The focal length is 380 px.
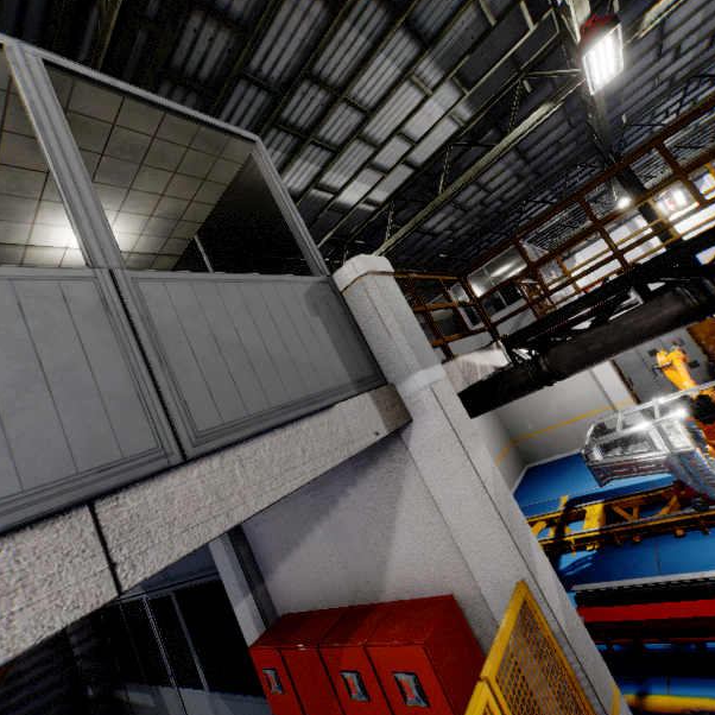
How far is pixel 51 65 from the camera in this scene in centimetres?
260

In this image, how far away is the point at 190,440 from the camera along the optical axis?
2053 millimetres

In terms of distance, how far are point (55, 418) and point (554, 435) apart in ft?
46.1

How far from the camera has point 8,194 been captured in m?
3.30

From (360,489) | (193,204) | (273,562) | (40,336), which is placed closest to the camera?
(40,336)

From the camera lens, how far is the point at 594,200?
2019cm

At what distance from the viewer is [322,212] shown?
9462 mm

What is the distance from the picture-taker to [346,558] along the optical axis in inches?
172

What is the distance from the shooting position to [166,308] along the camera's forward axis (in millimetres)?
2323

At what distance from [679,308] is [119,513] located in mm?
5826

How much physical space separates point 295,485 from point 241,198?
7091 mm

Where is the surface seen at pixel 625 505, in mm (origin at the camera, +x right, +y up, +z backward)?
(5488, -3027, -7823)

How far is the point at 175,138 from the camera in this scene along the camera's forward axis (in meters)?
3.55

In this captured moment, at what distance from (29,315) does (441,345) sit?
13.2ft

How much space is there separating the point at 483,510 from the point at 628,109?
49.7 ft

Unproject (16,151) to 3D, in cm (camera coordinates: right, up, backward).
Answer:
(-272, 165, -301)

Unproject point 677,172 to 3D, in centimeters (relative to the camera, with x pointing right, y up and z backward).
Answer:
(404, 233, -477)

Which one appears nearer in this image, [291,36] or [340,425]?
[340,425]

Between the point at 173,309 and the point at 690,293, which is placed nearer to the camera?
the point at 173,309

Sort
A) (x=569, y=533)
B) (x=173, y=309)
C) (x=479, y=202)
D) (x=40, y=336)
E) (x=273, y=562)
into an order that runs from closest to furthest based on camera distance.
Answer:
(x=40, y=336), (x=173, y=309), (x=273, y=562), (x=569, y=533), (x=479, y=202)

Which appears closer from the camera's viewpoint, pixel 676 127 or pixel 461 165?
pixel 676 127

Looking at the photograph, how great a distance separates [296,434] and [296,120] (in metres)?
6.25

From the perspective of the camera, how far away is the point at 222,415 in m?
2.25
